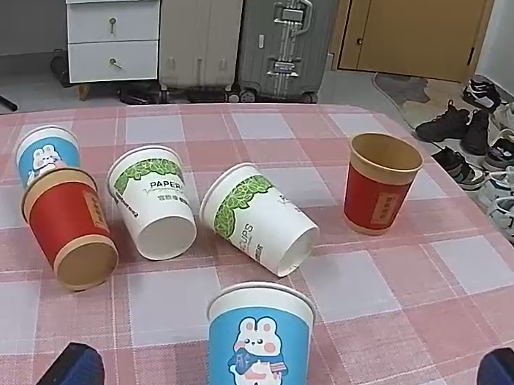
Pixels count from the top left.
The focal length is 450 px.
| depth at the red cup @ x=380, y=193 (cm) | 41 |
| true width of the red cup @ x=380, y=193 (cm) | 6 |
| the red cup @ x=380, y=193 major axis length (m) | 0.10 |
